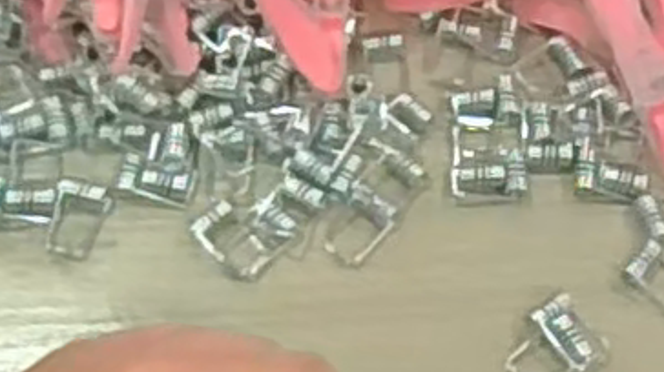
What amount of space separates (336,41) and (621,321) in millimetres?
118

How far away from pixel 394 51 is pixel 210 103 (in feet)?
0.199

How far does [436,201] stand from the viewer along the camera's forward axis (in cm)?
35.3

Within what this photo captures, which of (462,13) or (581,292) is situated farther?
(462,13)

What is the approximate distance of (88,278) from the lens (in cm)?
34.6

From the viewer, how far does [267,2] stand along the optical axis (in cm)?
35.9

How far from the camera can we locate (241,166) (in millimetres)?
356

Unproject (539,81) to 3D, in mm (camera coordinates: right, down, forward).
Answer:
(65, -33, 368)

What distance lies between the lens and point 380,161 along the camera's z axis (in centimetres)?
35.5

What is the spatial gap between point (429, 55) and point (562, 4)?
4.6 cm

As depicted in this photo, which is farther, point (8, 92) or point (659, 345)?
point (8, 92)

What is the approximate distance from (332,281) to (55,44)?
0.116 meters

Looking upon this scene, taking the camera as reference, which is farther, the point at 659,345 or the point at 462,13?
the point at 462,13

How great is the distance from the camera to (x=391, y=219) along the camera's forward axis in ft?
1.149

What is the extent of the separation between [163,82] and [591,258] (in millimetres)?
139

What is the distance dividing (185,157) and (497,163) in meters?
0.093

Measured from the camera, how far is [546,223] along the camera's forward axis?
35.0 cm

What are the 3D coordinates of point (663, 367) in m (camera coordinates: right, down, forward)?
(0.093, 0.051, 0.330)

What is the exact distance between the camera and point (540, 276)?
343 millimetres

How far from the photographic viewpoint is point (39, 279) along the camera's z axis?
13.63 inches

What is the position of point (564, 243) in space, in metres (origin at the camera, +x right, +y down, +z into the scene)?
(0.069, 0.017, 0.347)
